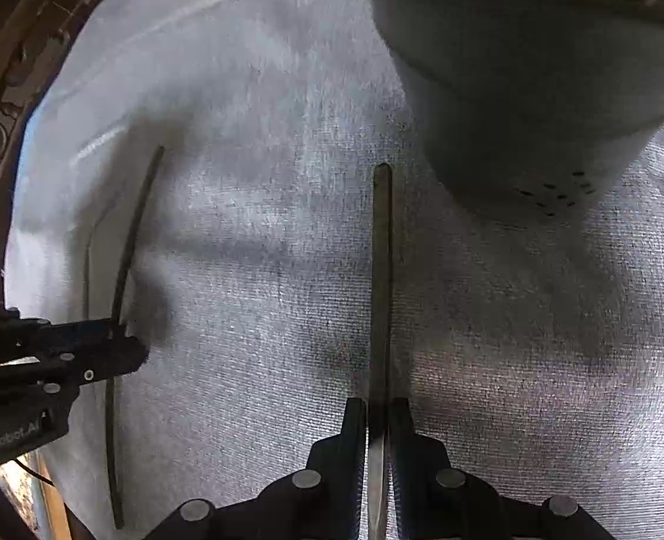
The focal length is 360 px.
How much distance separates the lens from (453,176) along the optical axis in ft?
0.32

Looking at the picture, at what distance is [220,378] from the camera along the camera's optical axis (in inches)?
5.44

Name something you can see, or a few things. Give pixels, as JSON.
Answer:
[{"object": "dark utensil holder", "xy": [533, 85]}]

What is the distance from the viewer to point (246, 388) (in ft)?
0.43

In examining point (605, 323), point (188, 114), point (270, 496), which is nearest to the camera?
point (270, 496)

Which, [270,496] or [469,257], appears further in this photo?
[469,257]

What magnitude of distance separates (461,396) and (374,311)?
0.04 m

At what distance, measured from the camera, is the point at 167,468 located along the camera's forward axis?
0.15 meters

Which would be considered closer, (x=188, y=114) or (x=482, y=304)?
(x=482, y=304)

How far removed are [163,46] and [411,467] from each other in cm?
28.7

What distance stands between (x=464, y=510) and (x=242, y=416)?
0.10 metres

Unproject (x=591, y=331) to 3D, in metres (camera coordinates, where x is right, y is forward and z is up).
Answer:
(0.079, 0.089, -0.017)

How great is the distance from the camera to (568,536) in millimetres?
43

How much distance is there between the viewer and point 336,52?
14.3cm

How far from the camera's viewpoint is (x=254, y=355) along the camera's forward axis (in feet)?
0.44

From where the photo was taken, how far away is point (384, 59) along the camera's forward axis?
0.437 feet

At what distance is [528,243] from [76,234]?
0.851ft

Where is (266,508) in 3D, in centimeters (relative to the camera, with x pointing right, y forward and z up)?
(-1.5, 6.1, -4.8)
